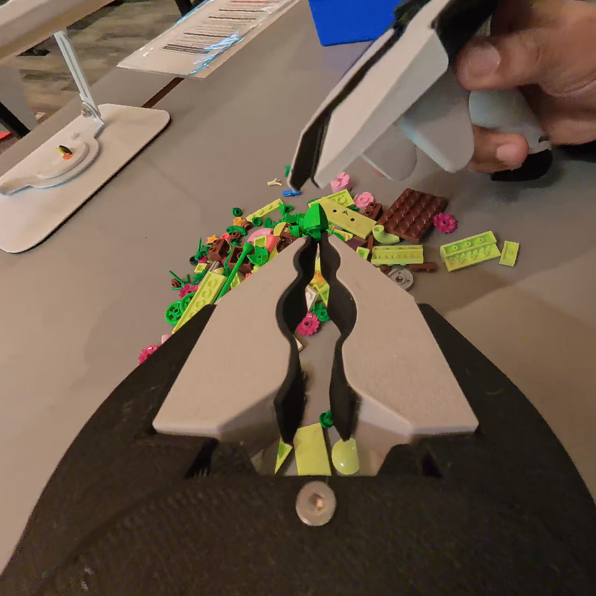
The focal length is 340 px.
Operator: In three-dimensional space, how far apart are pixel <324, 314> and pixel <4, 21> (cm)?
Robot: 30.8 centimeters.
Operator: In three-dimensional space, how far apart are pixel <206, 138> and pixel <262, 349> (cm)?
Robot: 34.3 centimeters.
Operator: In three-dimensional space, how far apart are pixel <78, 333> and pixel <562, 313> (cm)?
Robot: 31.6 centimeters.
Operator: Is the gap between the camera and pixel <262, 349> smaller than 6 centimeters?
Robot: No.
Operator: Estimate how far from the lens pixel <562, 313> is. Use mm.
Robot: 172 millimeters.
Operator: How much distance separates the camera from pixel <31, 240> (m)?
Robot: 0.338 meters.
